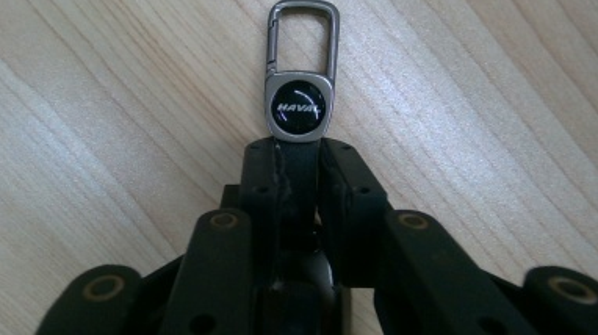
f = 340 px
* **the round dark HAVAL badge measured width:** 0.5 inches
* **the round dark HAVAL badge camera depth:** 3.3 inches
